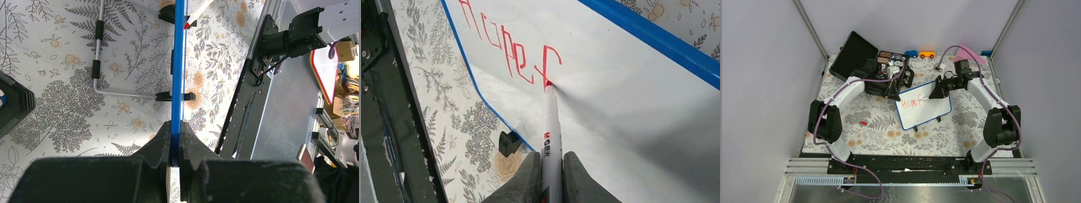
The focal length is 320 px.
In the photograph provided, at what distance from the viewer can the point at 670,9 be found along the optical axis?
0.286 meters

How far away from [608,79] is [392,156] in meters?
0.420

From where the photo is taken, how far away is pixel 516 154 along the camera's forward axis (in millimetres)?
356

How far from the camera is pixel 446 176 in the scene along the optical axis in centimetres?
41.0

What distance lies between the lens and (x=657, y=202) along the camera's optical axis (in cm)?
17.8

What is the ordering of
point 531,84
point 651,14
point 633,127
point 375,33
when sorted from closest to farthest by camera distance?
point 633,127 < point 531,84 < point 651,14 < point 375,33

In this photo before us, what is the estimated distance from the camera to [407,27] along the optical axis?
48.9 centimetres

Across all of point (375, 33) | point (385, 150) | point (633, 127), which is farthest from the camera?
point (375, 33)

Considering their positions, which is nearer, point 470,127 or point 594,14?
point 594,14

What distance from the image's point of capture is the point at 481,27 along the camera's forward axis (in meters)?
0.231

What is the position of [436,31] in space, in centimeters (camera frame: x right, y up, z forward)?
(-14.4, 9.7, 45.4)

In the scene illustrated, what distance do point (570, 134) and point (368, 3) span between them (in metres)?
0.475

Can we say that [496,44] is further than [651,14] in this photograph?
No

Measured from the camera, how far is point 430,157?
0.438m

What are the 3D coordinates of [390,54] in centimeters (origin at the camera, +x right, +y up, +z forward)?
(-23.1, 7.3, 50.3)

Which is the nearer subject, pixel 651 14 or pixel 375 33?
pixel 651 14

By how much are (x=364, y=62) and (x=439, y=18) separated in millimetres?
171

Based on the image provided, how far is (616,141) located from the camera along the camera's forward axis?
0.572 ft

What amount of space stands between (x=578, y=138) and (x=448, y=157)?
25.4 centimetres

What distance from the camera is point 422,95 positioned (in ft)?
1.486

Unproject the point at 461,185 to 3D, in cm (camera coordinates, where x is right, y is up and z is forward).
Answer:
(-9.8, -10.5, 39.5)

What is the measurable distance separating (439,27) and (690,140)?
0.402m

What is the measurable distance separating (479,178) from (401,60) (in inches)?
9.47
